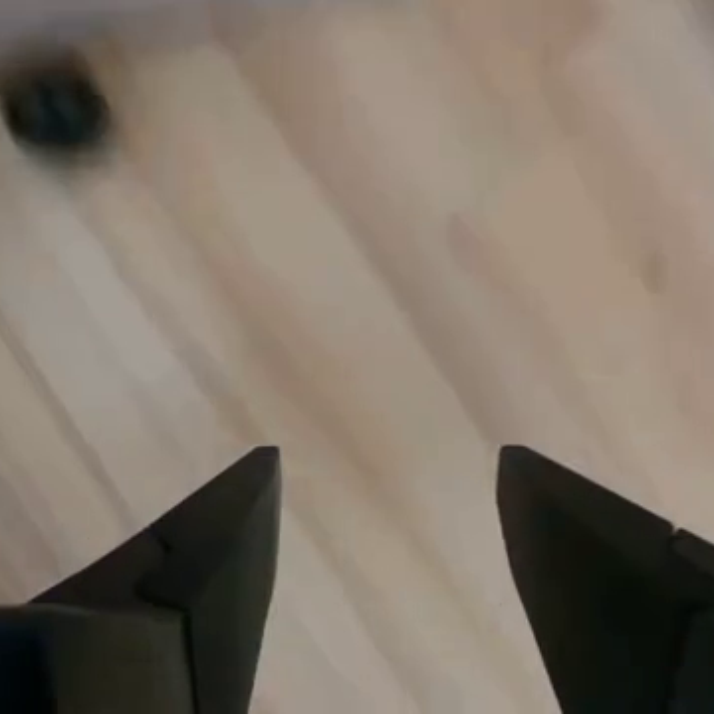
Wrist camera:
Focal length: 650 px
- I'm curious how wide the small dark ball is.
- Approx. 2.6 centimeters.
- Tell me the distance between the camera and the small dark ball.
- Approx. 15.8 centimeters.
